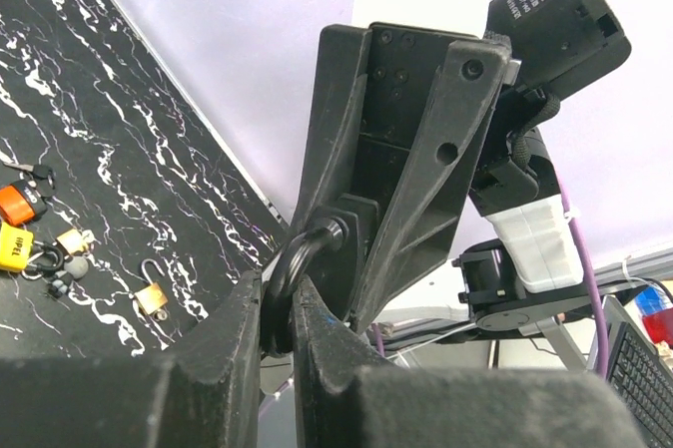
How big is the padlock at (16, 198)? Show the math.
Physical size ≈ 4.7 cm
Edges: (9, 184), (28, 220)
Size in the image = √((28 − 9)² + (220 − 184)²) = 41 px
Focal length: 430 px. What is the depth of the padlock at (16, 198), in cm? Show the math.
Distance from the camera = focal length × physical size ÷ size in the image = 430 × 4.7 ÷ 41 = 49.3 cm
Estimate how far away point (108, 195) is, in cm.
59.4
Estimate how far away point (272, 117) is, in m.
0.79
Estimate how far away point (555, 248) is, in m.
0.38
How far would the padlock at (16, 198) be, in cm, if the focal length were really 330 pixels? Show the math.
Distance from the camera = focal length × physical size ÷ size in the image = 330 × 4.7 ÷ 41 = 37.8 cm
